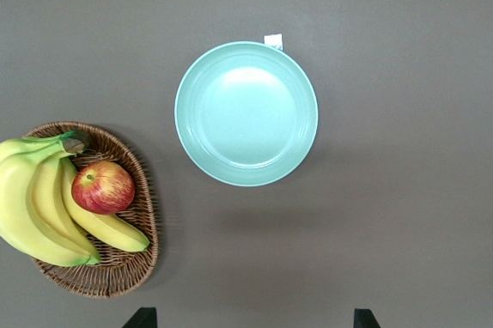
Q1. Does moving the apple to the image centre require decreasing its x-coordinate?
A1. no

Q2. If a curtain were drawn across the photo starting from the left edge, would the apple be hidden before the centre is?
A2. yes

